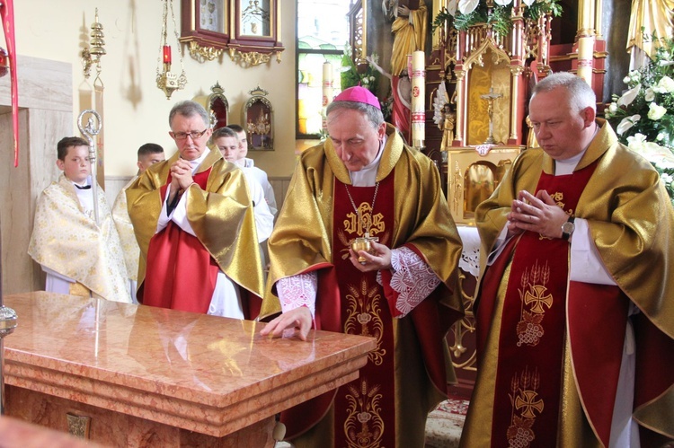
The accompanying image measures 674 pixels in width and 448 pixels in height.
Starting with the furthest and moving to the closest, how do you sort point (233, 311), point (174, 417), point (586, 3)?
point (586, 3), point (233, 311), point (174, 417)

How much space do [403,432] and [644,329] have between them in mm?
1089

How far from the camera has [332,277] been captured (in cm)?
315

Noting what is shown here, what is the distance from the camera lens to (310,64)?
370 inches

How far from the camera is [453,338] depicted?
4844 mm

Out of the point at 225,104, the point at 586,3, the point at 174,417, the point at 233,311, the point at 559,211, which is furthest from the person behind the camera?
the point at 225,104

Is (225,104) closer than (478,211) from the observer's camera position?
No

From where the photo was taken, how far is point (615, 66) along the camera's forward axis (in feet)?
22.5

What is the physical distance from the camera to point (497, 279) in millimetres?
3127

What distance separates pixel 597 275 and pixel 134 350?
5.70 feet

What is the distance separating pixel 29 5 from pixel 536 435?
544 centimetres

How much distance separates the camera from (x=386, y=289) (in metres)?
3.05

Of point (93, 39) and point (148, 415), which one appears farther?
point (93, 39)

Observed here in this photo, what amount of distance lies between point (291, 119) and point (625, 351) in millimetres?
6797

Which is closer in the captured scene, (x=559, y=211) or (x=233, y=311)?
(x=559, y=211)

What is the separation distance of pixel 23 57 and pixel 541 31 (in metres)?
4.56

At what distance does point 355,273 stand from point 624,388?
1.18 meters

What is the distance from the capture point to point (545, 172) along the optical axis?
3.12 m

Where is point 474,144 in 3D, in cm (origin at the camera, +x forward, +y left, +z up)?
(712, -133, 77)

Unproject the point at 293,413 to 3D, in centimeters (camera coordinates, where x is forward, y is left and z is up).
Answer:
(317, 19, -82)

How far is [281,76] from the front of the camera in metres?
9.11

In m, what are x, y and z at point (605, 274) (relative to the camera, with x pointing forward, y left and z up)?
(2.80, -1.03, -0.19)

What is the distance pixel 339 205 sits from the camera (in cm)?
327
